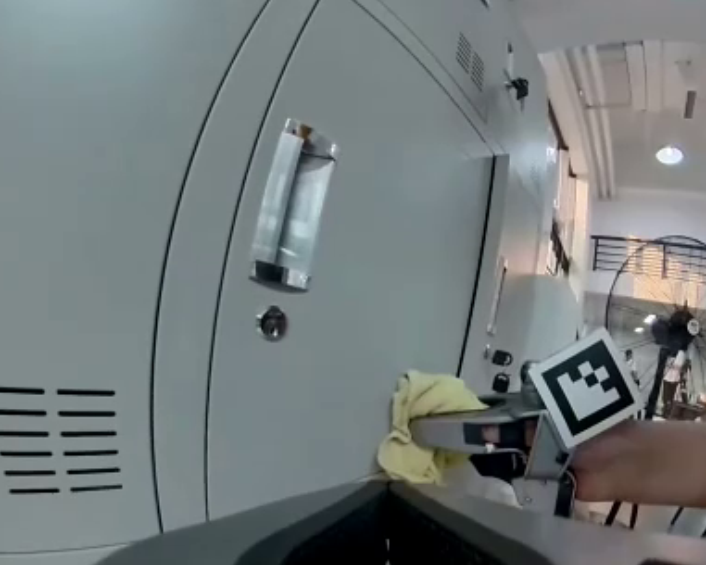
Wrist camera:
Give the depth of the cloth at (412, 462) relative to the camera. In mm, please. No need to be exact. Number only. 216
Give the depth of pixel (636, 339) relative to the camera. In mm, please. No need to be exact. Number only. 3404
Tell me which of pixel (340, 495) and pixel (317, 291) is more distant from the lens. pixel (317, 291)
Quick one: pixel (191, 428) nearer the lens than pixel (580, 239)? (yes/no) Yes
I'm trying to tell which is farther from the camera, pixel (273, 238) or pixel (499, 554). pixel (273, 238)
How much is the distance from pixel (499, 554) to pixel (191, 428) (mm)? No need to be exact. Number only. 162
